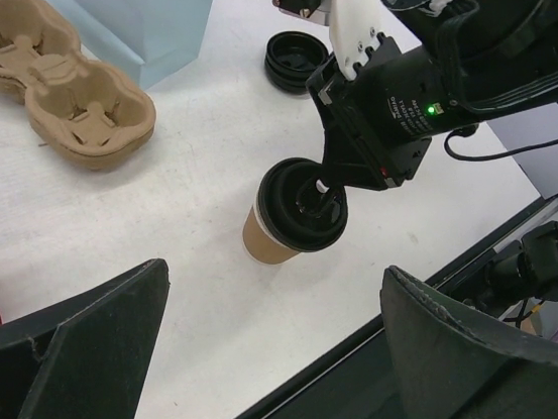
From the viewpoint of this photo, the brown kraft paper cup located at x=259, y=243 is 16 in away.
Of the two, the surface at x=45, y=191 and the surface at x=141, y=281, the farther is the surface at x=45, y=191.
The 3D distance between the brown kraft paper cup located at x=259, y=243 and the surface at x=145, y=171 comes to 6 in.
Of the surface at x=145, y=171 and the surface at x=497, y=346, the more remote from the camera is the surface at x=145, y=171.
